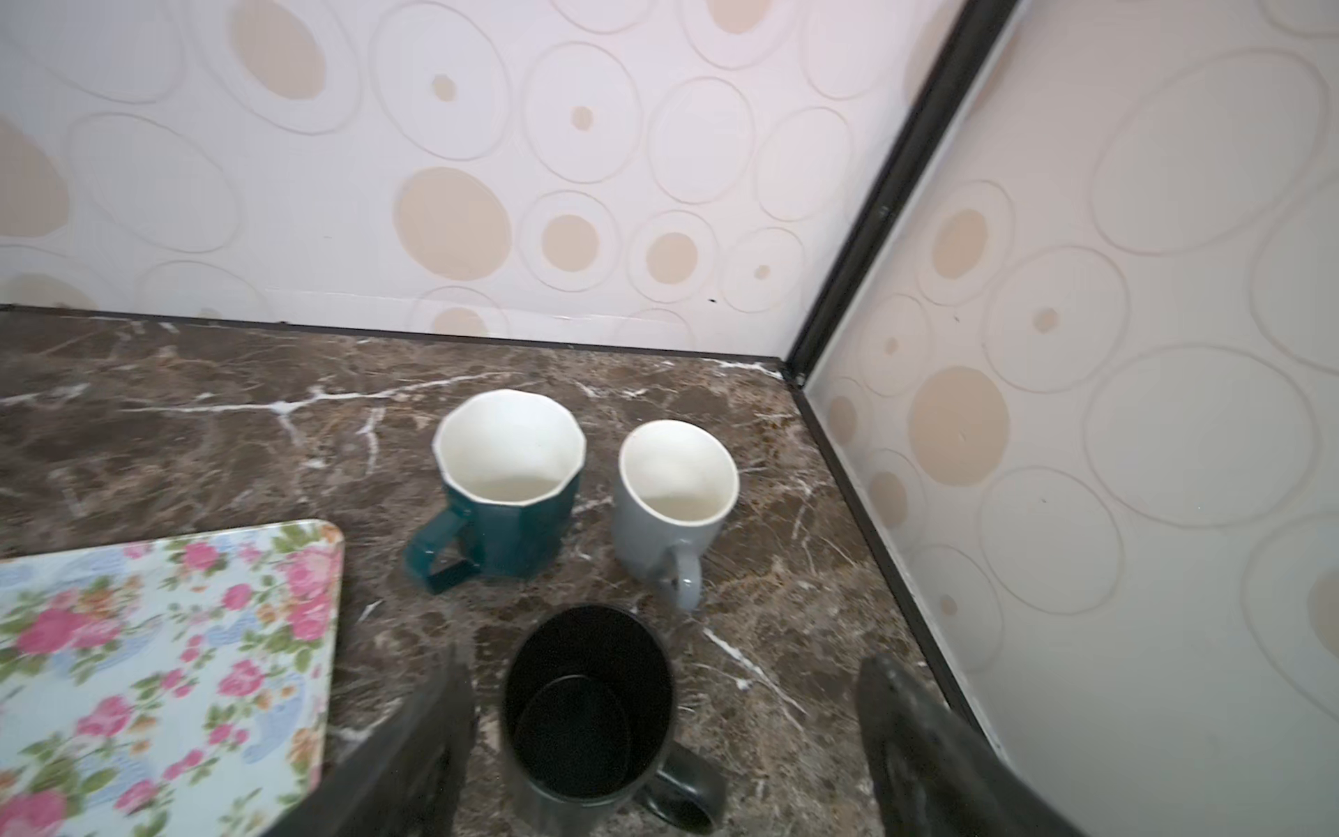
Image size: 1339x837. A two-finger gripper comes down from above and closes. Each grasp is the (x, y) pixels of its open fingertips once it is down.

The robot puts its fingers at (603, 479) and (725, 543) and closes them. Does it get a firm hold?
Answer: Yes

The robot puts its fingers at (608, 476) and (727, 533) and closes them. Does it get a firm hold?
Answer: Yes

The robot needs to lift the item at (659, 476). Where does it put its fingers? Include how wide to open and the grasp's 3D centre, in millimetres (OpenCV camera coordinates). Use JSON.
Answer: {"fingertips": [[602, 482], [724, 545]], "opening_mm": 90, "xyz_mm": [-3, 61, 312]}

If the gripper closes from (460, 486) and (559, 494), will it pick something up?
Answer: No

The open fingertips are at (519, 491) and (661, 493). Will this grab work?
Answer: No

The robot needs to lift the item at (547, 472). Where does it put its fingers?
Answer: [[429, 485], [584, 504]]

